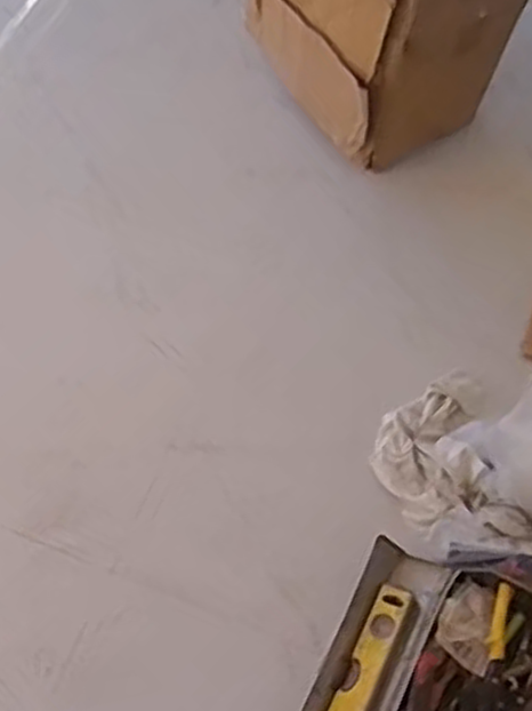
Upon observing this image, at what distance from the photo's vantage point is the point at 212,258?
1.52m

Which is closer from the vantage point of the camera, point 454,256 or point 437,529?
point 437,529

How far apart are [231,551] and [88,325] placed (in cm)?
45.2

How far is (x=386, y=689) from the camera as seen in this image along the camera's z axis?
1159 mm

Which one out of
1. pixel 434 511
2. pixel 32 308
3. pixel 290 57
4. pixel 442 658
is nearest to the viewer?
pixel 442 658

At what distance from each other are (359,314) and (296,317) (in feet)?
0.36

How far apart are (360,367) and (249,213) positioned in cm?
35.7

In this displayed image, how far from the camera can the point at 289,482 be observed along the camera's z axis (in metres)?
1.35

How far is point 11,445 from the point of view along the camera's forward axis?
4.387ft

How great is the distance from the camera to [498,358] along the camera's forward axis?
4.798 ft

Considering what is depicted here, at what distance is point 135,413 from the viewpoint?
1389 millimetres

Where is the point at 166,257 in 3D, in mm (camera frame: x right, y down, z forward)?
(-174, -168, 1514)

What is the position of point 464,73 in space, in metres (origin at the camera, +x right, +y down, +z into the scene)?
(0.349, -0.494, 1.582)

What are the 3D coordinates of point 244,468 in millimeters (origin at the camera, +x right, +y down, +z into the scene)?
(-34, 179, 1356)

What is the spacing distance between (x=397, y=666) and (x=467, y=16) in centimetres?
103.1

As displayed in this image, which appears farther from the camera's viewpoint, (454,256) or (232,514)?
(454,256)

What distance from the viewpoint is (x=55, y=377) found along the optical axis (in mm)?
1391

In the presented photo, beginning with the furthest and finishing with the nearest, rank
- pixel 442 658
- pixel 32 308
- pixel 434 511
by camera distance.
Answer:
pixel 32 308 → pixel 434 511 → pixel 442 658

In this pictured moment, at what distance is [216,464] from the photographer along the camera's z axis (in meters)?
1.36

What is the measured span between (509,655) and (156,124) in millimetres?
1081

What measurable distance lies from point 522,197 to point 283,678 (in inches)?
39.07

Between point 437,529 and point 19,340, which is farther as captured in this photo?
point 19,340

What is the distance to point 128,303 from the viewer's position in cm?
147.6
